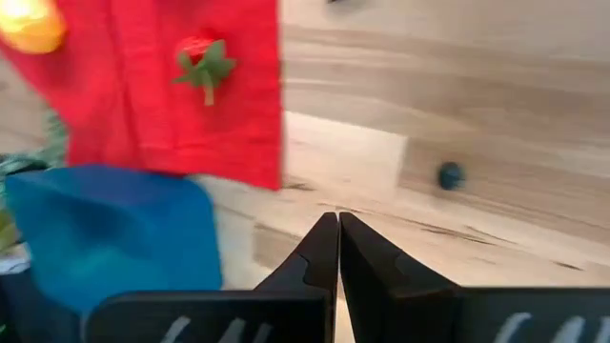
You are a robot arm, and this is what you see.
A grasp on the dark little ball located at [449, 175] requires a jaw opening of about 0.014 m.
The scene depth at the small strawberry located at [203, 62] is 0.196 m.
The z-distance from the camera to the dark little ball located at [449, 175] is 0.173 m.
